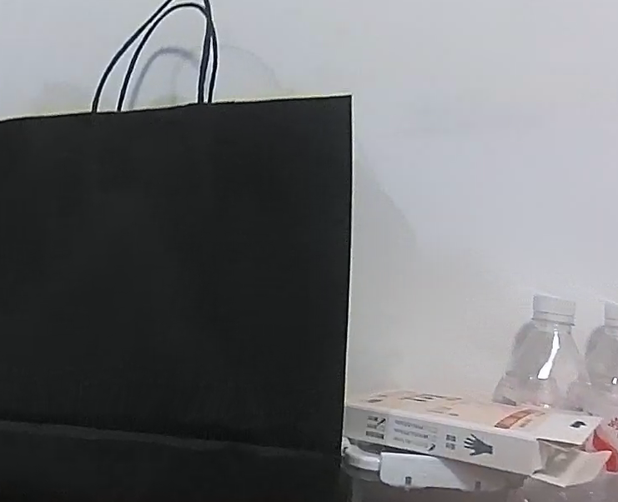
Is pixel (x=505, y=28) nearer to the point the photo was taken from than pixel (x=57, y=324)?
no
Depth of pixel (x=10, y=283) from the viewer in inches? Round it. Just the number.
14
How much extra distance from the camera does pixel (x=93, y=33) have compared with pixel (x=153, y=345) in inches? Round it. Just the number.
5
Depth of pixel (x=379, y=459) from the viewer in inches? Round it. Just the number.
13
Pixel (x=379, y=459) from pixel (x=153, y=345), distance in inches? Round it. Just the number.
6
Can you estimate how far pixel (x=10, y=283) is from pixel (x=158, y=399) in inches? Round it. Just the number.
5
Pixel (x=158, y=399) is less than 7 in from camera, true?
no
